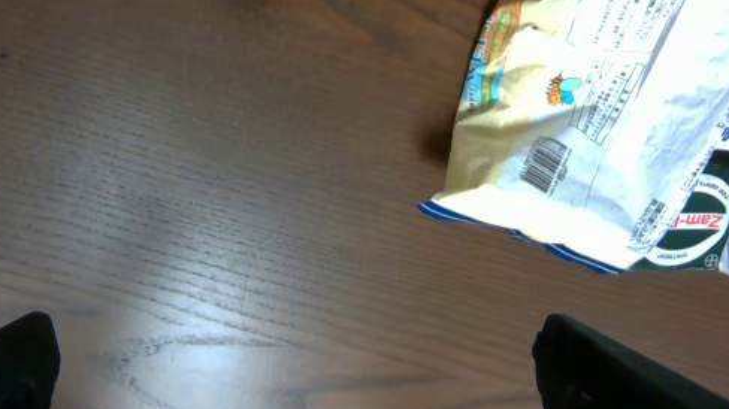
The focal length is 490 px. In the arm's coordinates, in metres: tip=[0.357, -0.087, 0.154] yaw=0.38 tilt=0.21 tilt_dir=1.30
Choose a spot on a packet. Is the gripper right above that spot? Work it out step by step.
Packet: at (622, 45)
Going straight down, the gripper lands at: (249, 145)
Offset right in the image ≈ 0.160 m
Offset up in the image ≈ 0.055 m
Image right, in the arm's axes = (cos(yaw), sin(yaw)) = (cos(0.38), sin(0.38)) = (0.929, 0.371)
Image up, in the arm's axes = (-sin(yaw), cos(yaw)) = (-0.371, 0.929)
Move = offset right × image right + offset up × image up = 0.160 × (0.929, 0.371) + 0.055 × (-0.371, 0.929) = (0.128, 0.110) m
Target = tip + move = (0.357, -0.087) + (0.128, 0.110) = (0.485, 0.023) m
Length of the move = √(0.128² + 0.110²) = 0.169 m
Lined up (within 0.02 m)? 0.169 ≥ 0.02, so no
